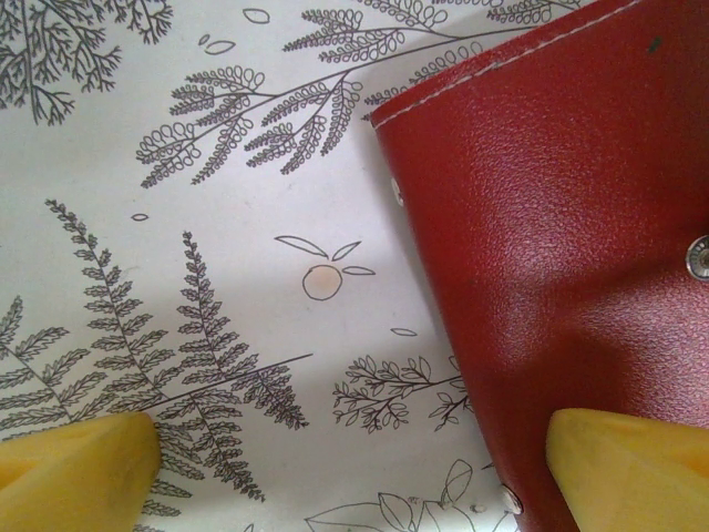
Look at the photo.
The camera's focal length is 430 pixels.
> How far from the camera would you say pixel (x=18, y=356) is?
A: 9 centimeters B: 6 centimeters C: 13 centimeters
A
> does pixel (x=496, y=112) sit further than 10 centimeters away from the lens
A: Yes B: No
B
> How far back from the lens is pixel (x=41, y=353)?
A: 9 centimeters B: 2 centimeters C: 4 centimeters
A
> Estimate the distance from the camera to pixel (x=41, y=397).
A: 6 centimeters B: 9 centimeters C: 14 centimeters
B
